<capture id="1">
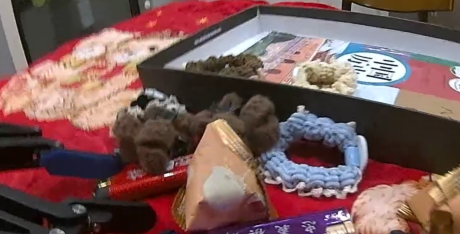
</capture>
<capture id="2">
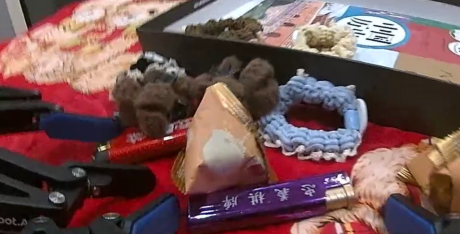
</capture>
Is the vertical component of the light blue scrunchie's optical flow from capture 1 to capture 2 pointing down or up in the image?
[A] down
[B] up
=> [B]
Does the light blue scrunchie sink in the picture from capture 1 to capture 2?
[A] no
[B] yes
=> [A]
